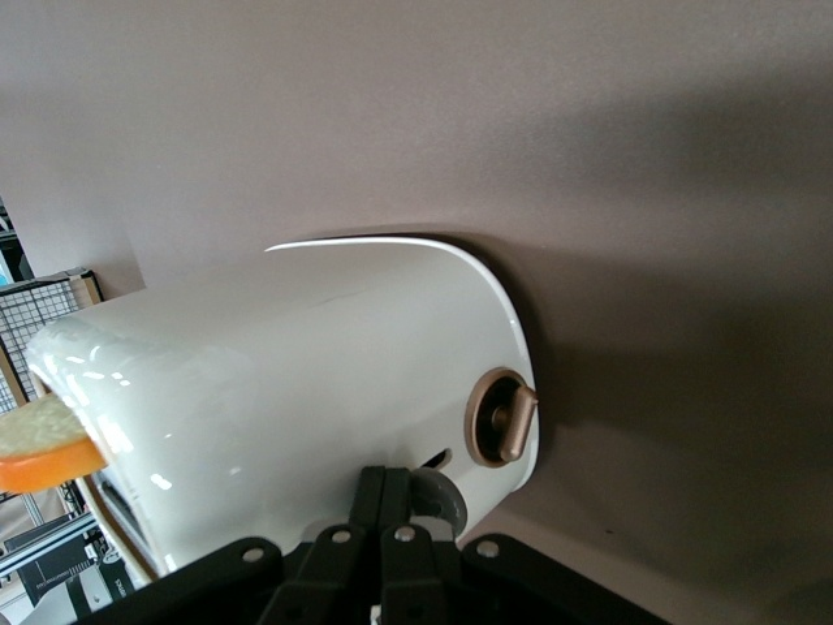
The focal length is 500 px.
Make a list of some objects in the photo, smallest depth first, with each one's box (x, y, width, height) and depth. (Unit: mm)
- white toaster: [27, 237, 512, 342]; 141 mm
- toy bread slice: [0, 395, 105, 98]; 170 mm

